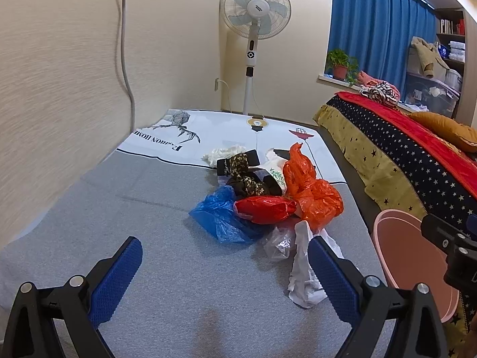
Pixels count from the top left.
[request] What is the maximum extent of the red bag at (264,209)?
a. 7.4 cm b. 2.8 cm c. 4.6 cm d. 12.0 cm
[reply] a
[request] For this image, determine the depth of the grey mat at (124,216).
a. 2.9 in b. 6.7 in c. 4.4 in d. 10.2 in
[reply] d
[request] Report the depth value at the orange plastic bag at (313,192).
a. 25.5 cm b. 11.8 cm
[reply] a
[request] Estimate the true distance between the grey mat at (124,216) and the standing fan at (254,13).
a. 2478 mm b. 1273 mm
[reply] b
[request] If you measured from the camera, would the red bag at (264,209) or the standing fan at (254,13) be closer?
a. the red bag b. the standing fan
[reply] a
